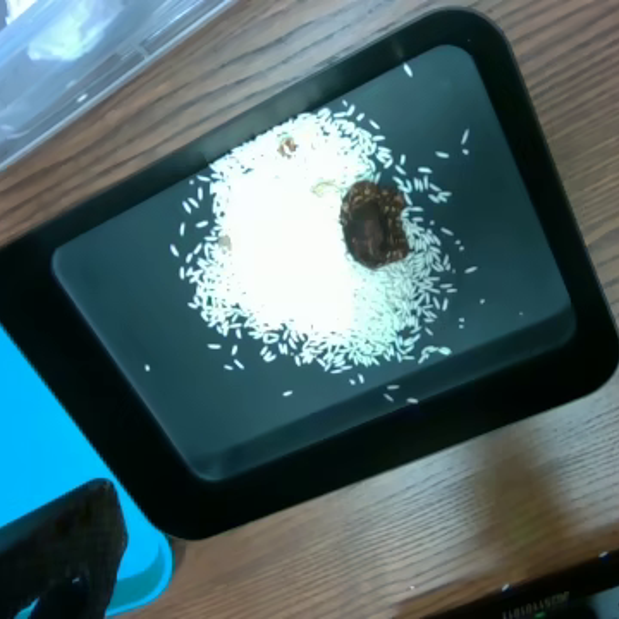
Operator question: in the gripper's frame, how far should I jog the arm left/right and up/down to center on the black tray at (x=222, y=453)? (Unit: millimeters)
left 103 millimeters, down 153 millimeters

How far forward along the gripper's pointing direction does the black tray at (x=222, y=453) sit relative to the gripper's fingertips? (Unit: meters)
~0.202 meters

